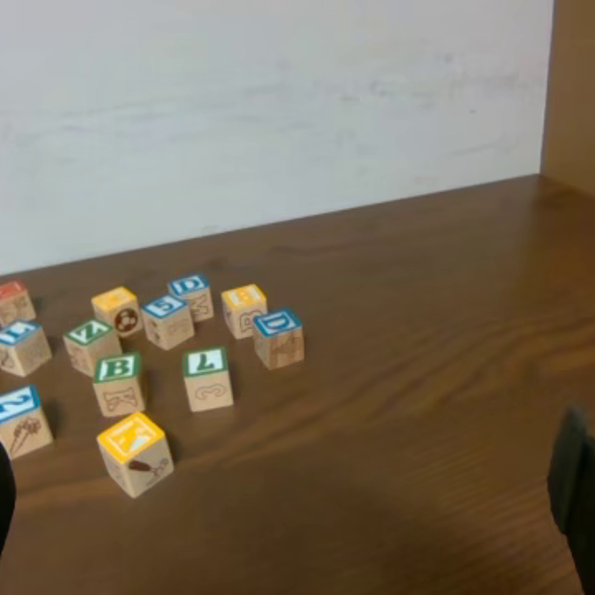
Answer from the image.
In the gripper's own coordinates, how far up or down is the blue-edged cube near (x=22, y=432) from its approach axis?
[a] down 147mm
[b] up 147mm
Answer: a
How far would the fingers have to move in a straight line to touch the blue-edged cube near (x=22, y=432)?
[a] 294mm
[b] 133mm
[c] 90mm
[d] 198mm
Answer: a
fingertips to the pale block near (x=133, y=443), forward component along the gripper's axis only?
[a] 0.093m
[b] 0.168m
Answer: b
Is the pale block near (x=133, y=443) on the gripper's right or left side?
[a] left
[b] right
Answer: a
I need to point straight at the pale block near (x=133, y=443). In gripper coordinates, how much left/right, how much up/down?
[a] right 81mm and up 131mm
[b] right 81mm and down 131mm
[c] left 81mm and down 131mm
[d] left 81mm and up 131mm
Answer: c
